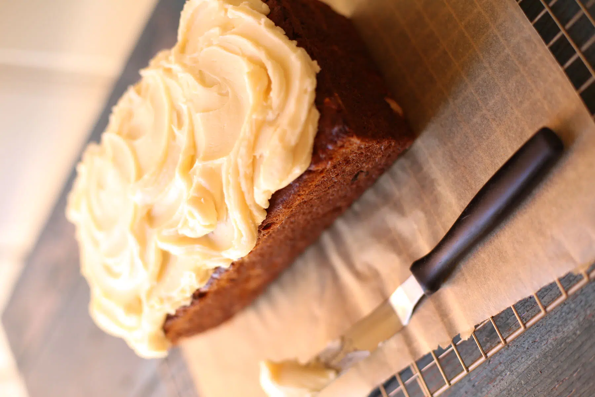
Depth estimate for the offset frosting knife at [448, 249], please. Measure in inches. About 13.2 inches.
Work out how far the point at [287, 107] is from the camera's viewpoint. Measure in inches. About 12.2 inches.
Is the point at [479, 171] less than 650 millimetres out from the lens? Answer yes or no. Yes.
